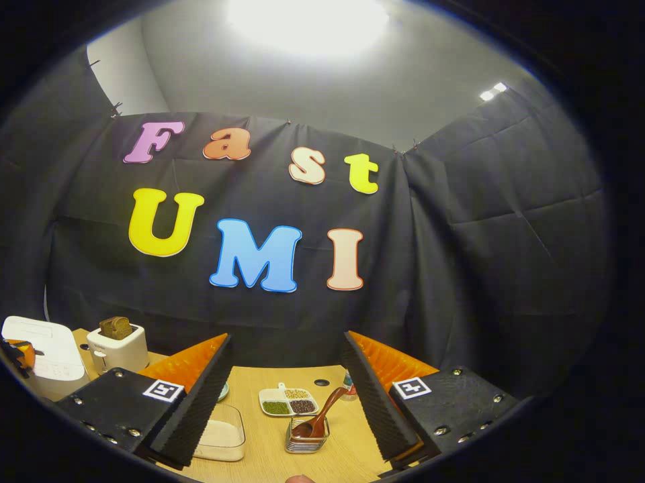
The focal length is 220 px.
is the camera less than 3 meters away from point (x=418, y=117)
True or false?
true
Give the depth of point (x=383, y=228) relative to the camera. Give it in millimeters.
The depth is 1041 millimeters.
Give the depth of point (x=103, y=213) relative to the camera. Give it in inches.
Maybe 21.7 inches.
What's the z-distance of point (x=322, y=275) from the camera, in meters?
Close to 0.871 meters.
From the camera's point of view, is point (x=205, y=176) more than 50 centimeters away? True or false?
true
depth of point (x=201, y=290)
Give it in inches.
26.9 inches, roughly.
